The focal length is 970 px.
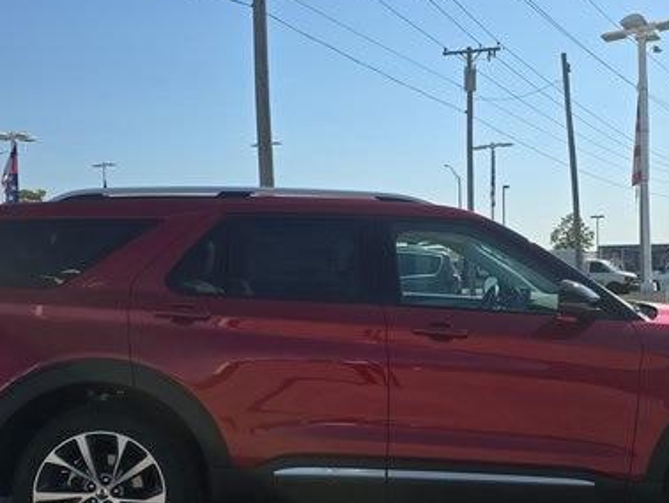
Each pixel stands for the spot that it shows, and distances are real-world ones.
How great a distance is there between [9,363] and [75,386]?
1.05 feet

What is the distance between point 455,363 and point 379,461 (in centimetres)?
58

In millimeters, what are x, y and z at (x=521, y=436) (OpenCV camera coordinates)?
(871, 863, 4448)

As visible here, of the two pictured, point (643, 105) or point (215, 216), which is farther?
point (643, 105)

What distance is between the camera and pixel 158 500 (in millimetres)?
4605

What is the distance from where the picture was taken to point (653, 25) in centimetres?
2356

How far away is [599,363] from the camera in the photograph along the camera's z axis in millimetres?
4460

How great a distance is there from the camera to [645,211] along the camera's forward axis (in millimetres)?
23408

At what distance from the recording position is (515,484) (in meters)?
4.43

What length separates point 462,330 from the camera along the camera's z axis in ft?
14.7

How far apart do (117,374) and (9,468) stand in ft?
2.67

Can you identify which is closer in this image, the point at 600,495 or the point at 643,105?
the point at 600,495

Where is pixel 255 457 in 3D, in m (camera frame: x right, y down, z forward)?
(-0.37, 0.97, 4.54)

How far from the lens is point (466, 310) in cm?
456

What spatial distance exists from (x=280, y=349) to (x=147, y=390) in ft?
2.14

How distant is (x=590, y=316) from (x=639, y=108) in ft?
66.5

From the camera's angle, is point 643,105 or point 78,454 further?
point 643,105

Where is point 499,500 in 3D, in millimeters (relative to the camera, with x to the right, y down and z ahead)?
(772, 1162, 4447)

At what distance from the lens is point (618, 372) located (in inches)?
175

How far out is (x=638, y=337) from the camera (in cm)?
450

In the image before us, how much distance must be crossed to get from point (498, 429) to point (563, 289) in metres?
0.72
